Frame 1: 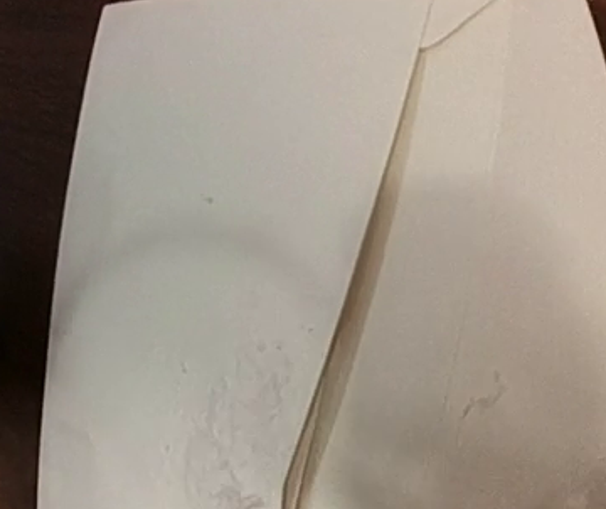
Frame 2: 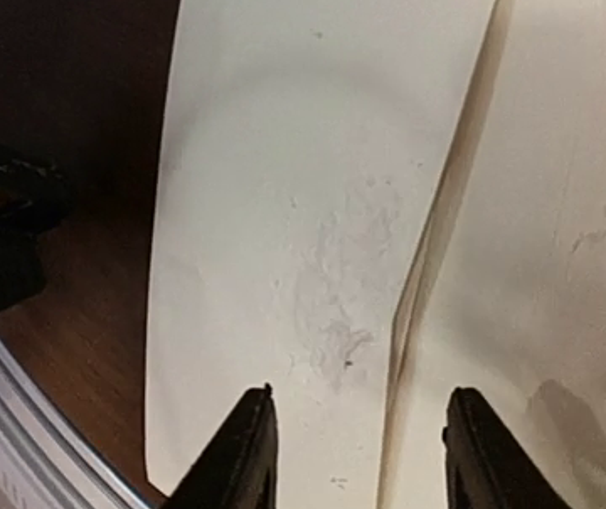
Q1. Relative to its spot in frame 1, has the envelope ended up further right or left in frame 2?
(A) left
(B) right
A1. (B)

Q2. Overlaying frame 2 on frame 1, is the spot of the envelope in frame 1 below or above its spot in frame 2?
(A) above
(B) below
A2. (B)

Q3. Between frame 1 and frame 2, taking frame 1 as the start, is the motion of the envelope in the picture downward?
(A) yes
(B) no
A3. (B)

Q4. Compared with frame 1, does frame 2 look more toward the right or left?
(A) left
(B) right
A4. (A)

